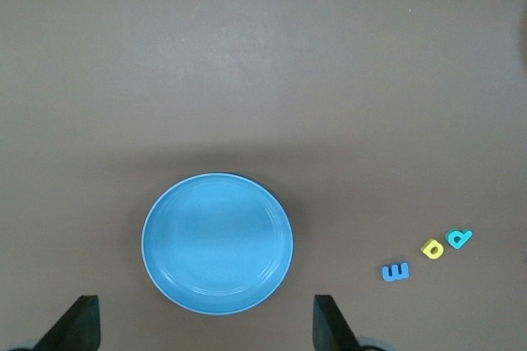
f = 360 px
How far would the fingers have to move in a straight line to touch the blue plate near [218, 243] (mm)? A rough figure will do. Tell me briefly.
Roughly 330 mm.
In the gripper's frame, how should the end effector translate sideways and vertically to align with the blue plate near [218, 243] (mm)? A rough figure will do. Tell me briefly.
Go 6 mm left and 72 mm down.
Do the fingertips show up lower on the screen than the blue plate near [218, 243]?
Yes.
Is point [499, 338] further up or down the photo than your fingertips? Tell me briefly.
Point [499, 338] is further down in the photo.
